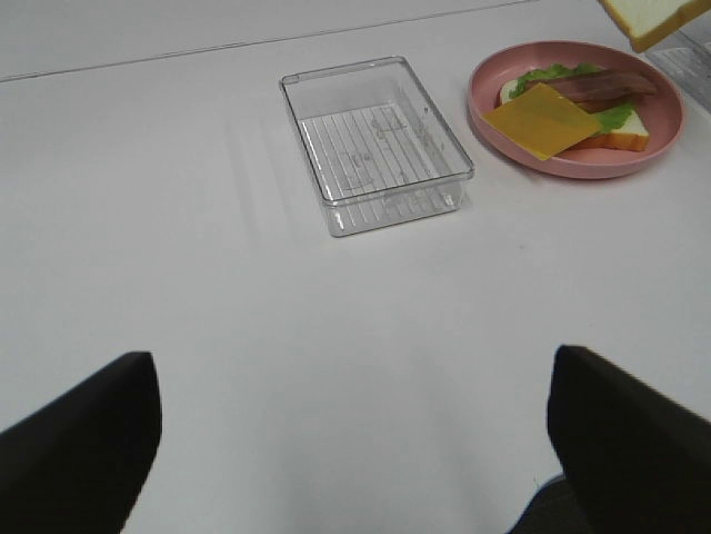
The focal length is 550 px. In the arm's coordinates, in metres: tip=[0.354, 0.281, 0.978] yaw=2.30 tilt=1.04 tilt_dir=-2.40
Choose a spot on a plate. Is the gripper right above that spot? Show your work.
Plate: at (578, 169)
Where the gripper would land: below the picture
Gap right in the picture ≈ 0.204 m
Gap up in the picture ≈ 0.314 m
Picture right, in the arm's axes = (cos(yaw), sin(yaw)) = (cos(2.30), sin(2.30)) = (-0.666, 0.746)
Picture up, in the arm's axes = (-sin(yaw), cos(yaw)) = (-0.746, -0.666)
Move = gap right · picture right + gap up · picture up = 0.204 · (-0.666, 0.746) + 0.314 · (-0.746, -0.666) = (-0.370, -0.057) m
Target = tip + move = (0.354, 0.281) + (-0.370, -0.057) = (-0.016, 0.224) m
Length of the move = √((-0.370)² + (-0.057)²) = 0.374 m
Lined up (within 0.02 m)? 0.374 ≥ 0.02, so no
